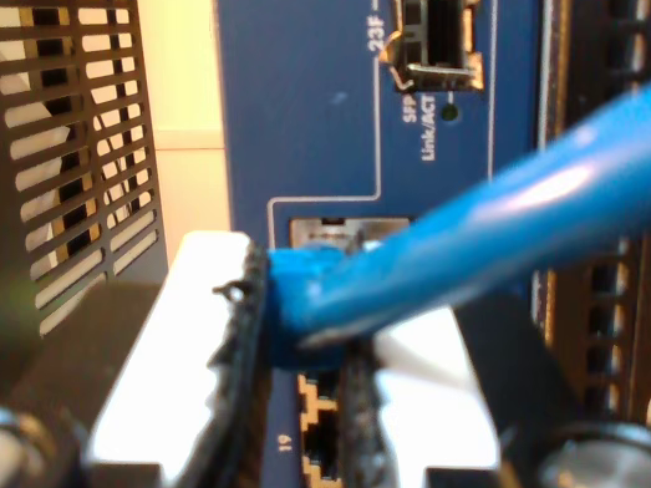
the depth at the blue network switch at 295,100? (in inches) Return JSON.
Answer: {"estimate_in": 4.1}
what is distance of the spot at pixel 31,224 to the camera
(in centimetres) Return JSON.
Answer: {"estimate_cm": 35.0}
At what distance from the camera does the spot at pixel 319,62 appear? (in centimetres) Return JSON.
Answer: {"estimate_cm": 10.3}
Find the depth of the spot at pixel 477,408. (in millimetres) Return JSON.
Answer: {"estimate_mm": 71}
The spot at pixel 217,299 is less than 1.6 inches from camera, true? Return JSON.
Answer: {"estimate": false}
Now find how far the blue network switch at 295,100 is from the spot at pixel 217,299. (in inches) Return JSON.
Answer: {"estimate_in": 1.3}
